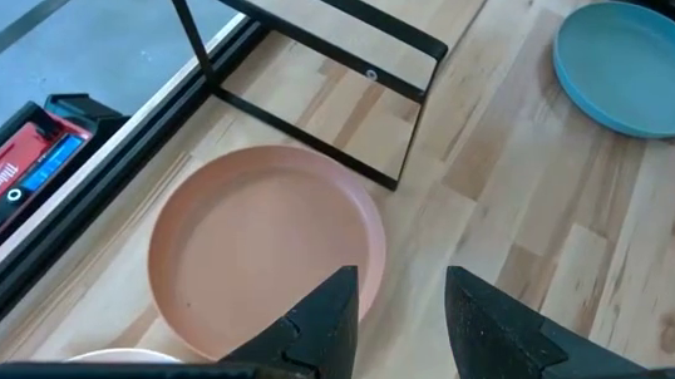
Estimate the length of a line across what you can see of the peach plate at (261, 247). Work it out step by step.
Physical span ≈ 18.9 cm
Edges: (148, 277), (378, 212)
Span in the image = √((378 − 148)² + (277 − 212)²) = 239 px
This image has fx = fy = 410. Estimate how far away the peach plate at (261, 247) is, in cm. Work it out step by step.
Distance from the camera = focal length × physical span / span in the image = 410 × 18.9 / 239 = 32.4 cm
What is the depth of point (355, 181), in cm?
35.5
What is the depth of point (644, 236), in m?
0.382
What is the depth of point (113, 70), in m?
1.452
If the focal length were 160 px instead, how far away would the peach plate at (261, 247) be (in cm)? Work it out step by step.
Distance from the camera = focal length × physical span / span in the image = 160 × 18.9 / 239 = 12.7 cm
